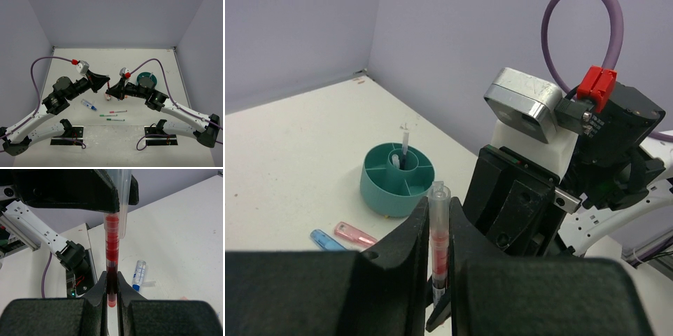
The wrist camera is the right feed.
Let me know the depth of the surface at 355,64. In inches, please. 35.9 inches.
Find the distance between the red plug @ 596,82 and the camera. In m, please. 0.149 metres.
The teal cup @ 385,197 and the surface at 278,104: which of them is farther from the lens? The surface at 278,104.
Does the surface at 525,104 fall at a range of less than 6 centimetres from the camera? No.
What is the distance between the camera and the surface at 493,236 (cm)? 18.4 centimetres.
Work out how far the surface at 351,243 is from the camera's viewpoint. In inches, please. 20.3 inches.
